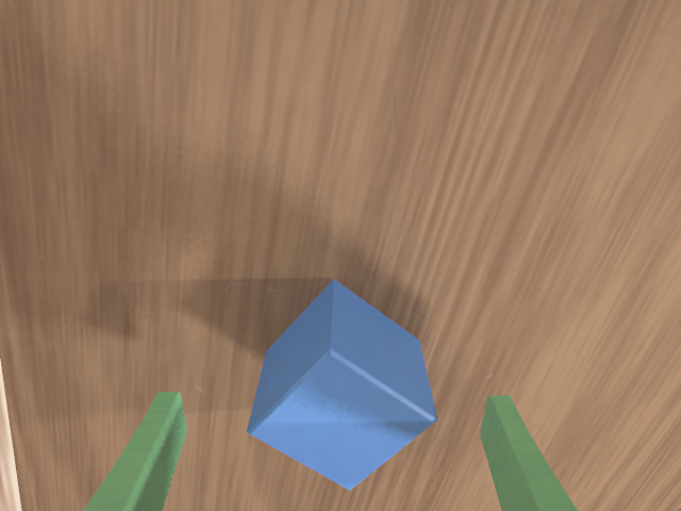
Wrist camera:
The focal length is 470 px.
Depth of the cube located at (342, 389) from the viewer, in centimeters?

It's roughly 11.2 centimeters from the lens.

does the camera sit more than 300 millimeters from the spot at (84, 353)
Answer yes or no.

no

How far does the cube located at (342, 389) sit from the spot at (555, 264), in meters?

About 0.072 meters apart.

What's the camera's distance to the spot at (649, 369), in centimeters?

Looks like 15.1 centimeters.

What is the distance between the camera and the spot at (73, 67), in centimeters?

Close to 11.3 centimeters.

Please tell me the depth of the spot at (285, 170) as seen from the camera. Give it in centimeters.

Depth: 12.4 centimeters.

